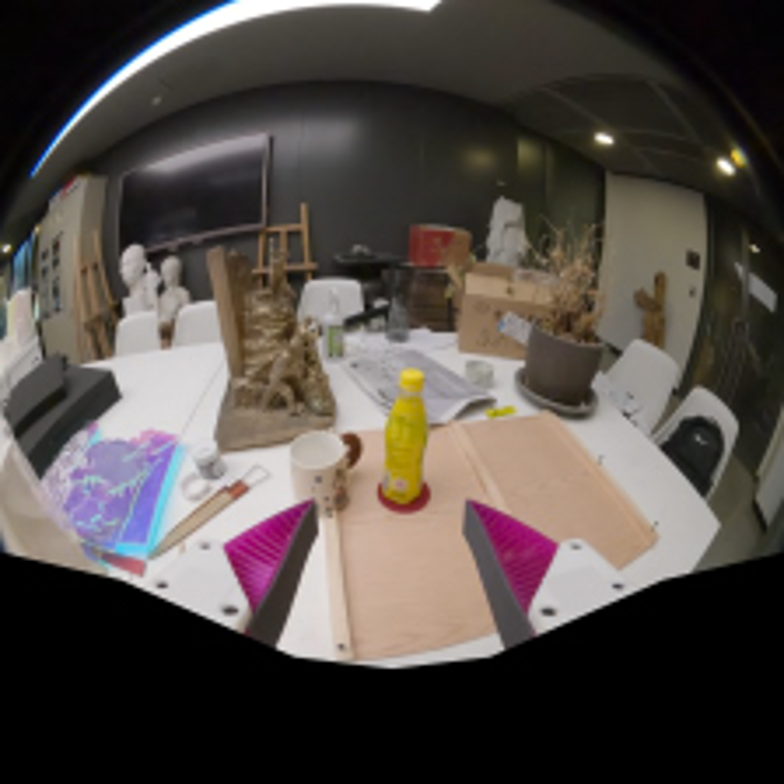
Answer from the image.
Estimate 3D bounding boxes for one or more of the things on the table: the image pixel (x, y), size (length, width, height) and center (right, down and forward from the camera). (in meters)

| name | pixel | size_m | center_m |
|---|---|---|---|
| white mug | [320, 460] | [0.128, 0.098, 0.112] | [-0.108, 0.125, 0.473] |

